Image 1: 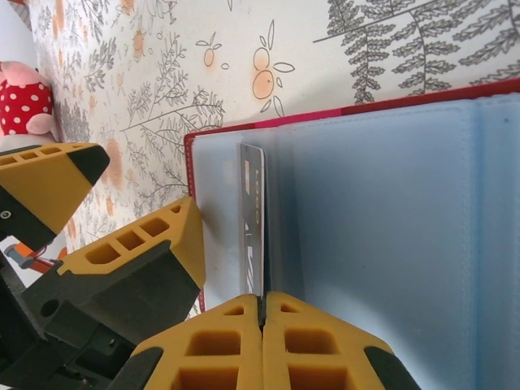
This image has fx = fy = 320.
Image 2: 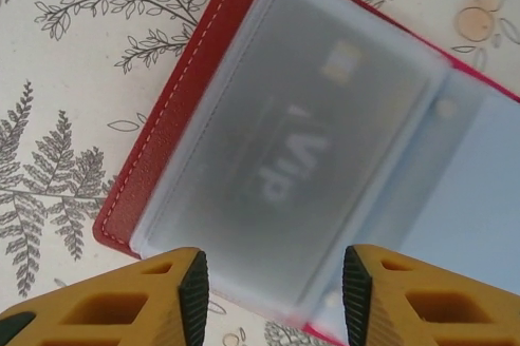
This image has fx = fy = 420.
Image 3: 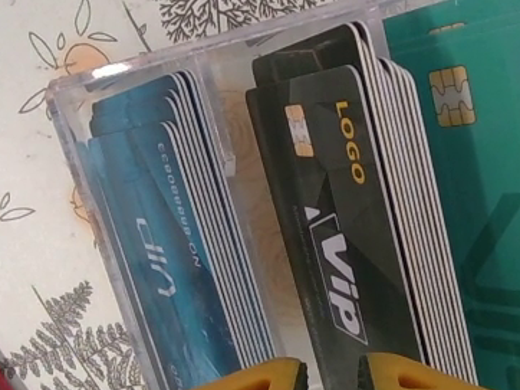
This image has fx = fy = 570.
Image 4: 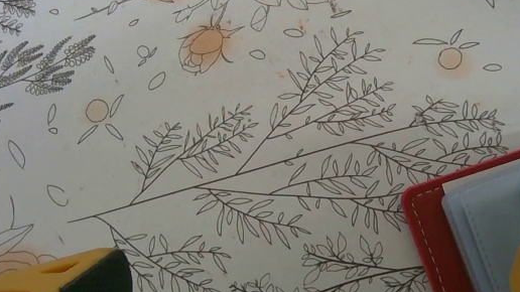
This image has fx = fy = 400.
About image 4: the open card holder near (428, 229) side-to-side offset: 0.03 m to the right
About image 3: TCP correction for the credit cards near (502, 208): 0.03 m to the right, then 0.02 m up
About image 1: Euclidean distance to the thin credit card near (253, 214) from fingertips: 0.04 m
